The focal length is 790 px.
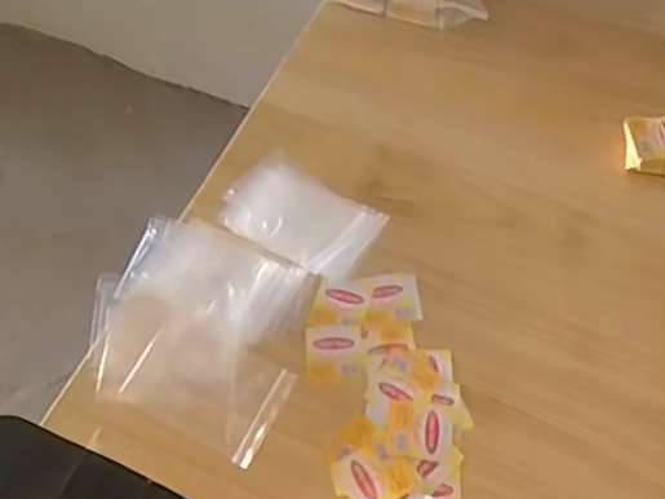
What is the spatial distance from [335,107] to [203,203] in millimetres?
144

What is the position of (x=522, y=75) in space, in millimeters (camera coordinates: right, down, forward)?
(171, -157, 716)

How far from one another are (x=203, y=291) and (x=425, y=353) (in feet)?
0.541

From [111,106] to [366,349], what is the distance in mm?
883

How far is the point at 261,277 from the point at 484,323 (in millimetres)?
163

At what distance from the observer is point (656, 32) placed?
0.703 m

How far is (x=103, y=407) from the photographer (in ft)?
1.751

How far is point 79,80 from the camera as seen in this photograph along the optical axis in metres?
1.319

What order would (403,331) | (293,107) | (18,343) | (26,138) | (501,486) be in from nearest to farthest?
(501,486) < (403,331) < (293,107) < (18,343) < (26,138)

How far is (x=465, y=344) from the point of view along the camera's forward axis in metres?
0.558

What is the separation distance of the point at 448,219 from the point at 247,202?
6.21 inches

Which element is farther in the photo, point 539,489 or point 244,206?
point 244,206

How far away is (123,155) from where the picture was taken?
126.1 centimetres

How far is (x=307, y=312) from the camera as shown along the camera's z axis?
0.571 metres

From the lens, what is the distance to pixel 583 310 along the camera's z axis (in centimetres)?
57.4

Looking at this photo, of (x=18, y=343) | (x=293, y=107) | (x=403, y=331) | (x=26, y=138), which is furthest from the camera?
(x=26, y=138)

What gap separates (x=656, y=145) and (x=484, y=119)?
0.143 m

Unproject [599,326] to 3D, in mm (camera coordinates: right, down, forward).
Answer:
(192, 55, 568)

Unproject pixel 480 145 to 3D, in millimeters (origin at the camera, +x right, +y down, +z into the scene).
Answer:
(126, -88, 672)

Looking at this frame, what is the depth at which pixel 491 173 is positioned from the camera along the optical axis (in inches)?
25.64

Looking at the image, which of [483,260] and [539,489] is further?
[483,260]

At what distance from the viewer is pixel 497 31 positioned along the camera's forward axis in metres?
0.737

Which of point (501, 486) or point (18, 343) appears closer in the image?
point (501, 486)
